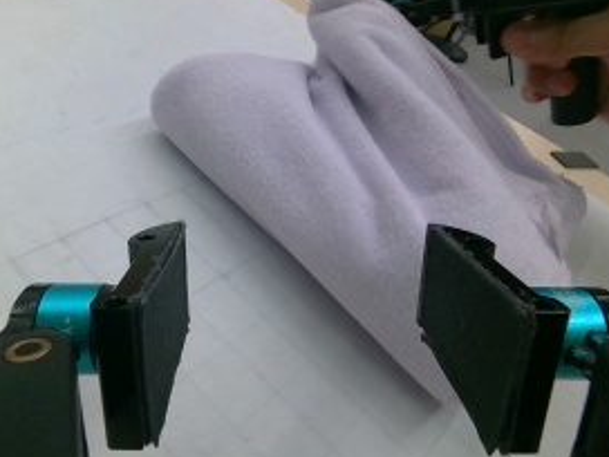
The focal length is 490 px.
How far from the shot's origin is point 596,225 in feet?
1.084

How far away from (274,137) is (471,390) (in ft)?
0.454

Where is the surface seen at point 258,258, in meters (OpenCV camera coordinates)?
(-0.020, 0.013, 0.203)

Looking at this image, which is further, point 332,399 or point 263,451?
point 332,399

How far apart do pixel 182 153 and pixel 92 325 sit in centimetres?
17.6

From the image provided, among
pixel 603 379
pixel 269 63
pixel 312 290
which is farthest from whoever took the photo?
pixel 269 63

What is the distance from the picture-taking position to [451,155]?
19.9 cm

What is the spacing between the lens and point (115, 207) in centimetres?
19.5

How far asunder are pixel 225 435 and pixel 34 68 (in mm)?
214

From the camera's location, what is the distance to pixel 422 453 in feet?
0.541

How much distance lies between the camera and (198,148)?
21.4cm

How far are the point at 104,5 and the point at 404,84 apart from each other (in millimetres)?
232

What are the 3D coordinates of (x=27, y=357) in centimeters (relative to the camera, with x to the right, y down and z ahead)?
(-3.7, 1.7, 6.1)

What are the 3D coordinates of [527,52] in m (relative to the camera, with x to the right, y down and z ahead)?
(0.111, -0.088, 0.257)

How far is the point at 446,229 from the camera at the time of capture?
0.332ft

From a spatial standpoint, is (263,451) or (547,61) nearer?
(263,451)

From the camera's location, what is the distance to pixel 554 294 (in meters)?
0.084

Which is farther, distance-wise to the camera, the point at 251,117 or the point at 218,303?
the point at 251,117

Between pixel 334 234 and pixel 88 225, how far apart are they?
0.096m

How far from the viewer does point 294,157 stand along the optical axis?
197mm

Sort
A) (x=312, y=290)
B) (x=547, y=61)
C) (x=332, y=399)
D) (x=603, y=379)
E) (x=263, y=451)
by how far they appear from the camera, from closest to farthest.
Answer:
1. (x=603, y=379)
2. (x=263, y=451)
3. (x=332, y=399)
4. (x=312, y=290)
5. (x=547, y=61)

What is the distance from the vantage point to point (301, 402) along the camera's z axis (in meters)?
0.162

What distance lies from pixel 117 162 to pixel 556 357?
194mm
